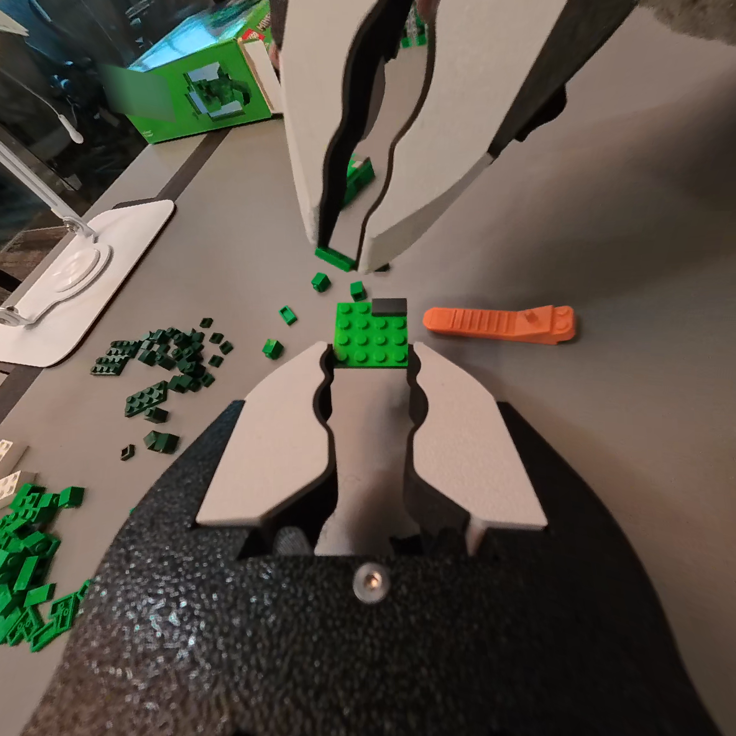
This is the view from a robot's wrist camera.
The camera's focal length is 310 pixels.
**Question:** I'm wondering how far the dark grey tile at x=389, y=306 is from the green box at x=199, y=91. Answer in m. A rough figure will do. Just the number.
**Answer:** 0.47

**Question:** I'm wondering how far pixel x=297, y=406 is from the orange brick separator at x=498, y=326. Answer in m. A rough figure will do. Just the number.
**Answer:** 0.12

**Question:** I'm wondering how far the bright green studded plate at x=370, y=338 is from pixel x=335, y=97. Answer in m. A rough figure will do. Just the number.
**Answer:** 0.08

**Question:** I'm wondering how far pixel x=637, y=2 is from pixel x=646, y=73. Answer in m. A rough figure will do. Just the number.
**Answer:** 0.26

